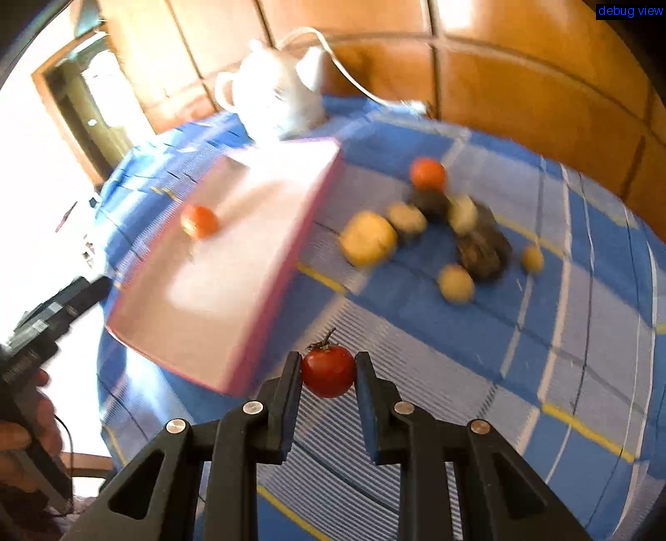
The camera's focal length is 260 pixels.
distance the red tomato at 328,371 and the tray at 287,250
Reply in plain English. About 11.7 centimetres apart.
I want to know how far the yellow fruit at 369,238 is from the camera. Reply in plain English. I'd say 19.7 centimetres.
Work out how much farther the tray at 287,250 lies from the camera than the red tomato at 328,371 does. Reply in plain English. Something like 9.0 centimetres.
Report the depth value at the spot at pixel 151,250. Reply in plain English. The depth is 25.3 centimetres.
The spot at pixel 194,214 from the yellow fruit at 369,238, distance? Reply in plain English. The distance is about 18.8 centimetres.
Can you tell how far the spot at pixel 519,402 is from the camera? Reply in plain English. The depth is 12.9 centimetres.
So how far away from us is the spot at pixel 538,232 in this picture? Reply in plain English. 19.6 centimetres or so.
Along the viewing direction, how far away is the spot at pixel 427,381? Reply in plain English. The depth is 15.5 centimetres.
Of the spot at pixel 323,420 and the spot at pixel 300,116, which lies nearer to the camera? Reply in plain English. The spot at pixel 323,420.
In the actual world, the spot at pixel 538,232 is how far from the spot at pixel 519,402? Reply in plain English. They're about 17.7 centimetres apart.
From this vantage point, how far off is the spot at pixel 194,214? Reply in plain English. 24.3 centimetres, roughly.
